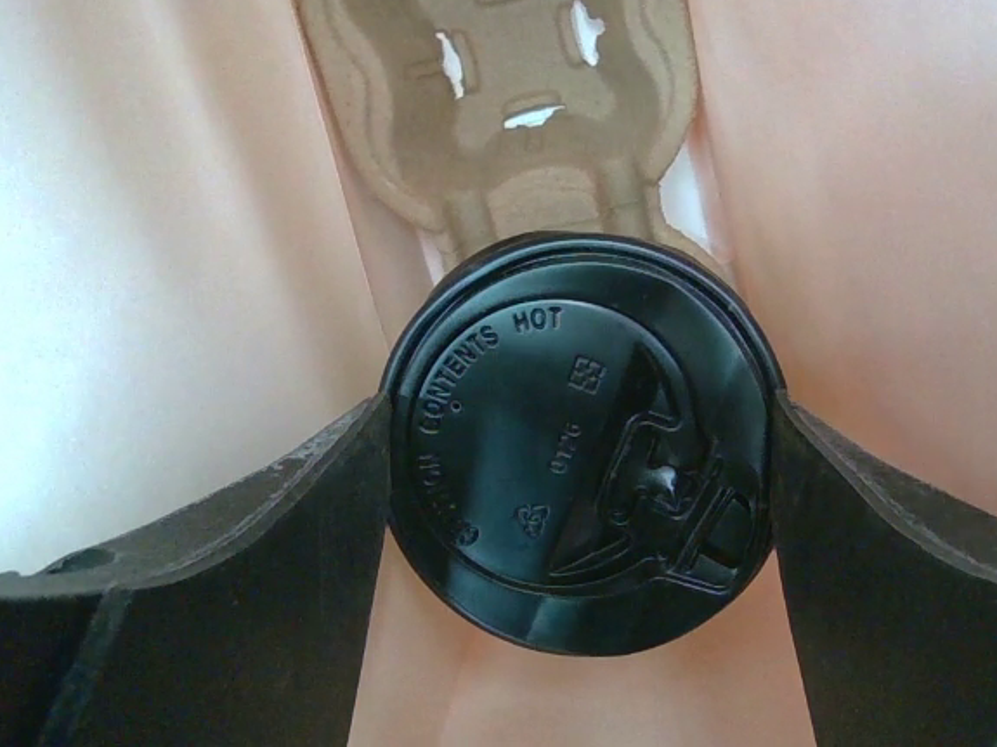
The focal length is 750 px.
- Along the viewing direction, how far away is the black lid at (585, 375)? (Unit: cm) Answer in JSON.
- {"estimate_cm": 14.4}
